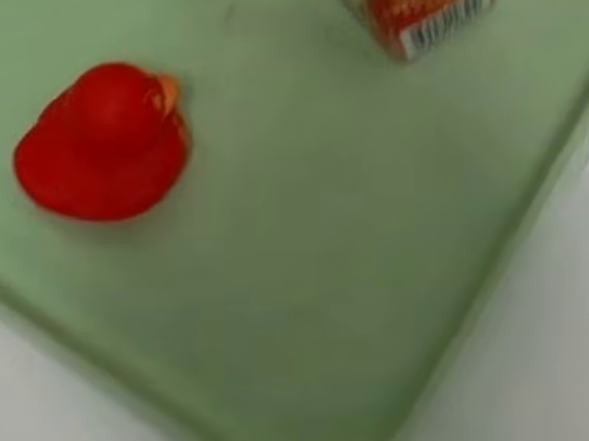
[request] How far is the spot at (106,46) from where the picture was taken? (in centimetres) Digits only.
[reply] 30.2
[request] How far apart, point to point, are the spot at (384,178) and the spot at (106,46)? (in centimetres) Digits only.
[reply] 9.8
[request] In three-dimensional space, how far apart are the spot at (490,174) and the spot at (220,392)? (in centimetres) Digits only.
[reply] 9.5
[request] Is the spot at (490,174) more distant from the camera than 40 cm?
[reply] Nope
[request] Is the spot at (146,60) located more distant from the camera compared to the spot at (488,404)?
[reply] Yep
